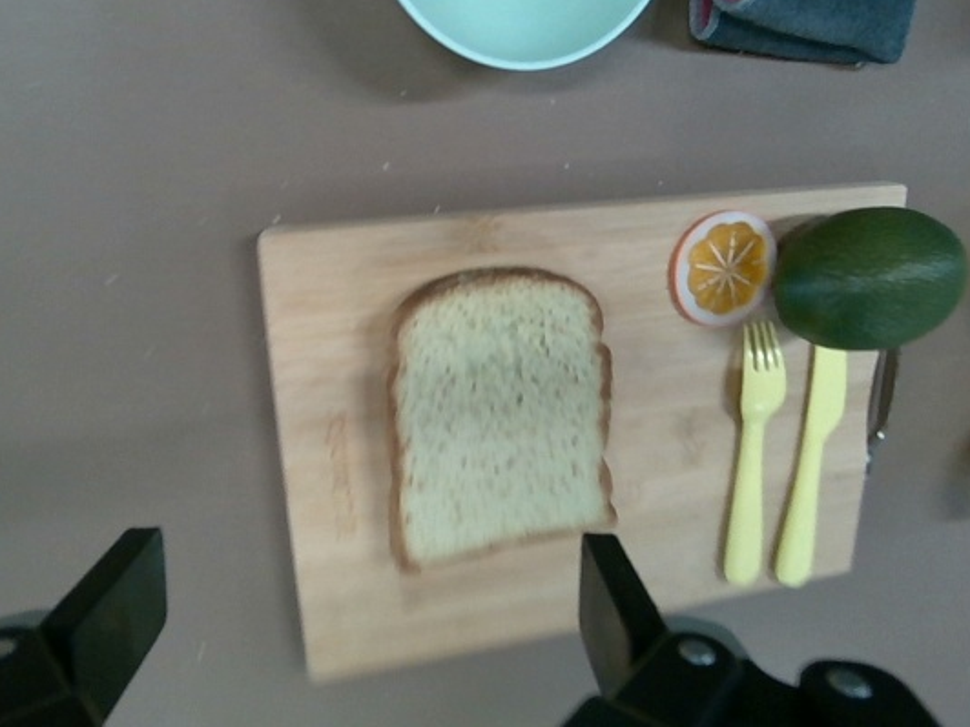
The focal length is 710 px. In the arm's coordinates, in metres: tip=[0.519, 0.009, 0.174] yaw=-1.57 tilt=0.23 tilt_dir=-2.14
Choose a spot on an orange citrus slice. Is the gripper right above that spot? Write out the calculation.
Orange citrus slice: pixel (724, 266)
Where the gripper would land: (326, 339)
Offset right in the picture: about 0.195 m
Offset up in the picture: about 0.024 m
Picture right, in the arm's axes = (cos(yaw), sin(yaw)) = (cos(-1.57), sin(-1.57)) = (0.001, -1.000)
Picture up, in the arm's axes = (-sin(yaw), cos(yaw)) = (1.000, 0.001)
Move = offset right * picture right + offset up * picture up = 0.195 * (0.001, -1.000) + 0.024 * (1.000, 0.001) = (0.024, -0.195) m
Target = tip + move = (0.519, 0.009) + (0.024, -0.195) = (0.543, -0.186) m
Length of the move = sqrt(0.024^2 + (-0.195)^2) = 0.196 m
Lined up (within 0.02 m)? 0.196 >= 0.02, so no
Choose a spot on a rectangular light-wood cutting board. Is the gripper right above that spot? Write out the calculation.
Rectangular light-wood cutting board: pixel (330, 492)
Where the gripper would land: (326, 339)
Offset right in the picture: about -0.002 m
Offset up in the picture: about -0.079 m
Picture right, in the arm's axes = (cos(yaw), sin(yaw)) = (cos(-1.57), sin(-1.57)) = (0.001, -1.000)
Picture up, in the arm's axes = (-sin(yaw), cos(yaw)) = (1.000, 0.001)
Move = offset right * picture right + offset up * picture up = -0.002 * (0.001, -1.000) + (-0.079) * (1.000, 0.001) = (-0.079, 0.002) m
Target = tip + move = (0.519, 0.009) + (-0.079, 0.002) = (0.440, 0.011) m
Length of the move = sqrt((-0.079)^2 + 0.002^2) = 0.079 m
Lined up (within 0.02 m)? 0.079 >= 0.02, so no
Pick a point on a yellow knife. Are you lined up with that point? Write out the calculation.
Yellow knife: pixel (812, 461)
Where the gripper would land: (326, 339)
Offset right in the picture: about 0.263 m
Offset up in the picture: about -0.091 m
Picture right, in the arm's axes = (cos(yaw), sin(yaw)) = (cos(-1.57), sin(-1.57)) = (0.001, -1.000)
Picture up, in the arm's axes = (-sin(yaw), cos(yaw)) = (1.000, 0.001)
Move = offset right * picture right + offset up * picture up = 0.263 * (0.001, -1.000) + (-0.091) * (1.000, 0.001) = (-0.091, -0.263) m
Target = tip + move = (0.519, 0.009) + (-0.091, -0.263) = (0.428, -0.254) m
Length of the move = sqrt((-0.091)^2 + (-0.263)^2) = 0.278 m
Lined up (within 0.02 m)? 0.278 >= 0.02, so no
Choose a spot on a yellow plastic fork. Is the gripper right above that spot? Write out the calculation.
Yellow plastic fork: pixel (752, 454)
Where the gripper would land: (326, 339)
Offset right in the picture: about 0.224 m
Offset up in the picture: about -0.082 m
Picture right, in the arm's axes = (cos(yaw), sin(yaw)) = (cos(-1.57), sin(-1.57)) = (0.001, -1.000)
Picture up, in the arm's axes = (-sin(yaw), cos(yaw)) = (1.000, 0.001)
Move = offset right * picture right + offset up * picture up = 0.224 * (0.001, -1.000) + (-0.082) * (1.000, 0.001) = (-0.082, -0.224) m
Target = tip + move = (0.519, 0.009) + (-0.082, -0.224) = (0.437, -0.215) m
Length of the move = sqrt((-0.082)^2 + (-0.224)^2) = 0.239 m
Lined up (within 0.02 m)? 0.239 >= 0.02, so no
